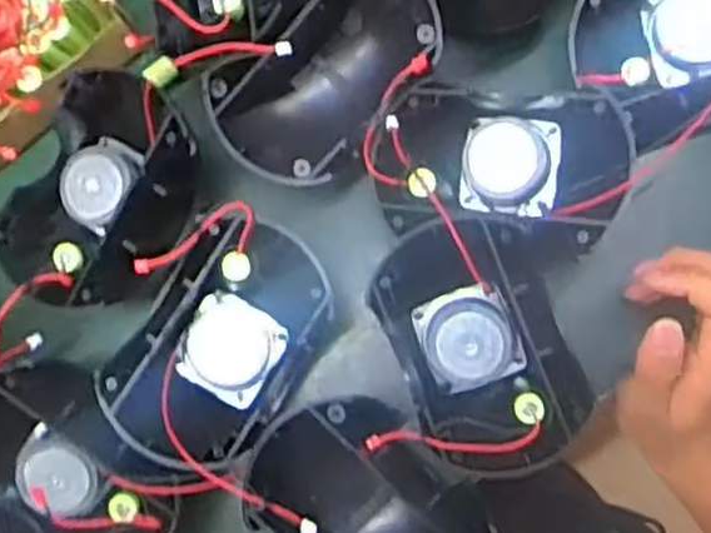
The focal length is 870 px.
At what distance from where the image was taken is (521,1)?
471 millimetres

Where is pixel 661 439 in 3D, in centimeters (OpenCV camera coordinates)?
(16.2, 9.2, 46.1)

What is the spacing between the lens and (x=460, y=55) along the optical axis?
510 millimetres

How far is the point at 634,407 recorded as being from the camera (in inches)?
17.84

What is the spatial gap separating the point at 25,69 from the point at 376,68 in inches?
8.01

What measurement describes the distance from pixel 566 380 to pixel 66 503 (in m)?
0.279

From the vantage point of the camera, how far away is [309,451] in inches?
19.63

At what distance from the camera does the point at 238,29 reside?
47.7 cm

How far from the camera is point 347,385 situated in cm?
50.6

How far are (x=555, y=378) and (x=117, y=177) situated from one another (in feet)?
0.873

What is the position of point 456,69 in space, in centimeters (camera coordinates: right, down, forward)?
(5.9, -11.6, 51.2)

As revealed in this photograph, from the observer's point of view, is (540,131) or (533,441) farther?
(540,131)

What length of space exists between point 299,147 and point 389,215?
80mm

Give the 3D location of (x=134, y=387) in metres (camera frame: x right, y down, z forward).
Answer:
(-0.114, 0.062, 0.447)

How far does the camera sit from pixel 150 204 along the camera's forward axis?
1.601 feet

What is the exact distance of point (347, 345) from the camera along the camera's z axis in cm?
52.1

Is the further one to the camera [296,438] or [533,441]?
[296,438]

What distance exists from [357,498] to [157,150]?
225 mm

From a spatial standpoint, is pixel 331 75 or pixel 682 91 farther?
pixel 331 75

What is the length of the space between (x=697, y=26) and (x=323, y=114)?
214mm

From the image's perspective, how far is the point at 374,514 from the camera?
0.495 m
